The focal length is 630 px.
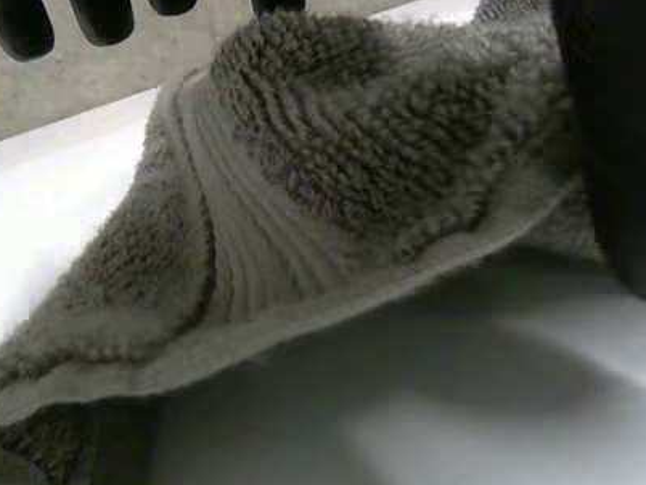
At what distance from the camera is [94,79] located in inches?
22.32

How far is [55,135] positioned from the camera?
515mm

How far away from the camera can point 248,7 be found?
0.608m

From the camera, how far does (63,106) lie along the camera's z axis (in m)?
0.562

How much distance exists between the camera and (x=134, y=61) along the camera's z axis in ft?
1.896

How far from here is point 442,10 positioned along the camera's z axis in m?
0.618
